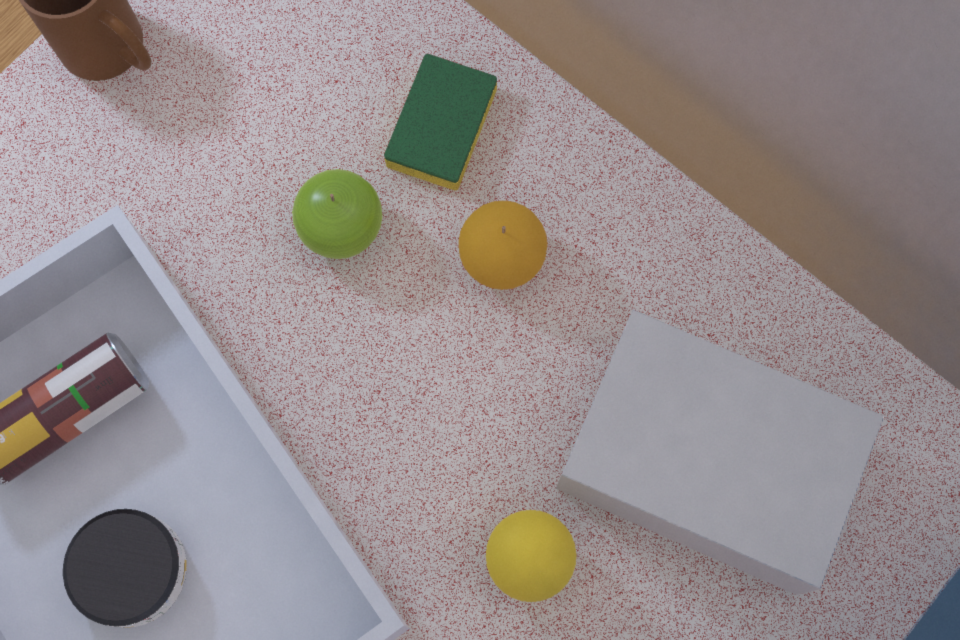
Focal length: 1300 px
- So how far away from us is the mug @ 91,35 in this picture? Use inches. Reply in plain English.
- It's roughly 40.1 inches from the lens.
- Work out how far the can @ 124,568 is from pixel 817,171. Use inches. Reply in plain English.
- Straight line: 23.7 inches.
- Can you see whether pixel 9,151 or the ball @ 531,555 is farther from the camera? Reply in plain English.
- Looks like pixel 9,151.
